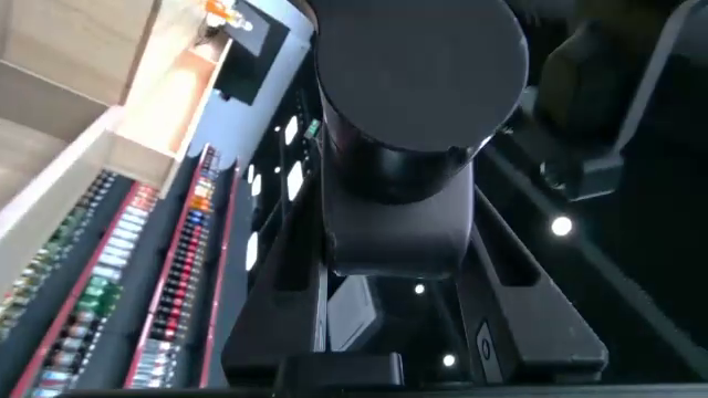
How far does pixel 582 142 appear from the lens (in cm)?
20.1

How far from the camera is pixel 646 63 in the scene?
0.573 ft

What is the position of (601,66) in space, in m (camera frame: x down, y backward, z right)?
(-0.067, -0.183, 0.127)

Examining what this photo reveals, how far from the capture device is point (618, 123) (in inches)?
7.65

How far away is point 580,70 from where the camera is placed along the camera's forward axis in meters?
0.184

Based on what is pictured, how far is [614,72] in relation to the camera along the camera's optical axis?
7.24 inches

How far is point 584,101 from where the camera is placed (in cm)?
19.2

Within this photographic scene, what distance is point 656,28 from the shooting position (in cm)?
16.7

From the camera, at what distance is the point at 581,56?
185mm

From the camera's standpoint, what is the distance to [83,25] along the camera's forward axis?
2.616 feet
